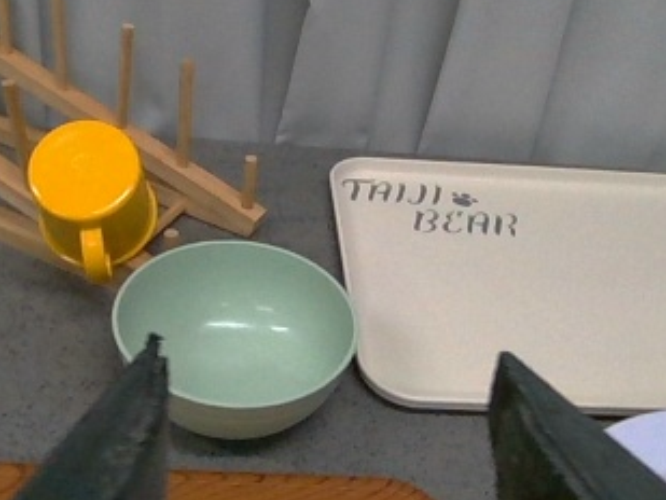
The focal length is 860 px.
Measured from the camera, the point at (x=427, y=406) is 0.510 m away.
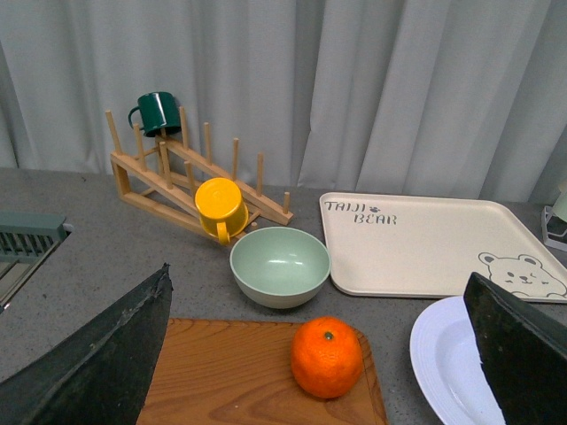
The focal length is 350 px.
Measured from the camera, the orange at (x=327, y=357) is 0.336 m away.
